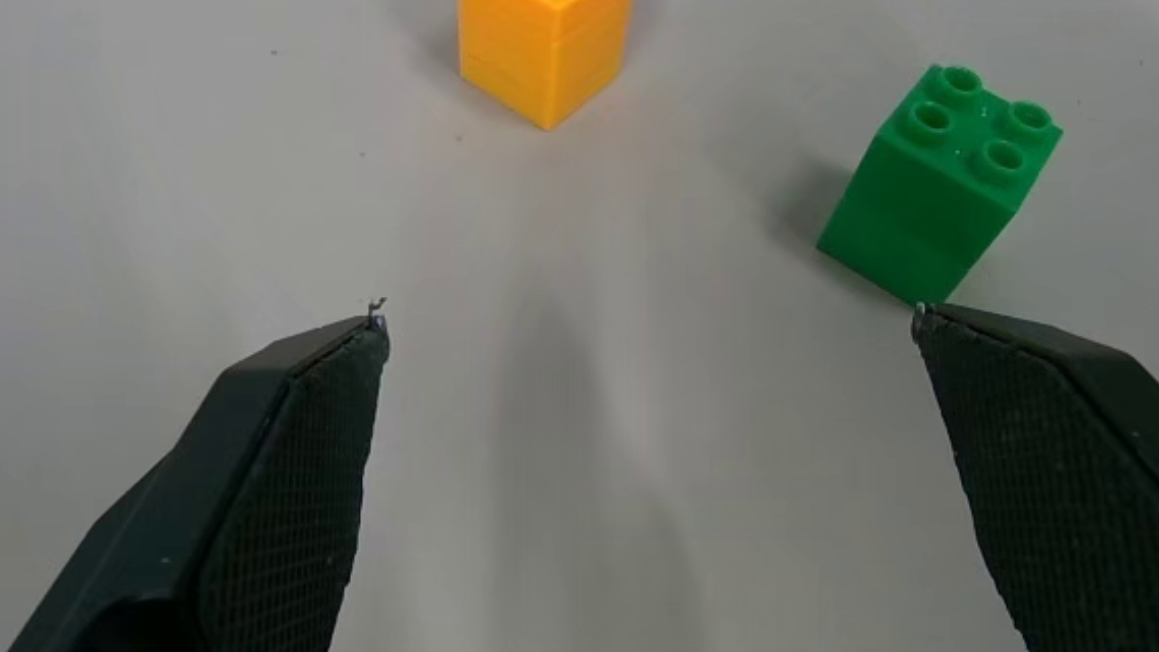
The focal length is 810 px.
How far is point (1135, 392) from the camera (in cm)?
7.0
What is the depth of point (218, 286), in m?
0.165
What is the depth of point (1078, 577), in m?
0.069
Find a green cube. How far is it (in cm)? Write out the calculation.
Position in the image: (942, 184)
Edges: (878, 286), (993, 94)
Span in pixels = √((993 − 878)² + (286 − 94)²) = 224 px
Physical span ≈ 4.7 cm
Distance = focal length × physical span ÷ span in pixels = 810 × 4.7 ÷ 224 = 17.0 cm
